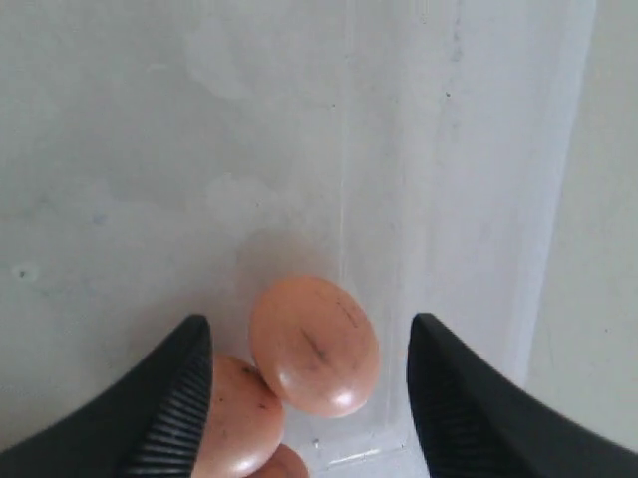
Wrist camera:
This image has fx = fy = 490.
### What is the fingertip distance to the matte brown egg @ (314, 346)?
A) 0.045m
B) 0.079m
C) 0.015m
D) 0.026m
A) 0.045m

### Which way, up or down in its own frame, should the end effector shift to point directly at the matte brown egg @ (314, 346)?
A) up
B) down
B) down

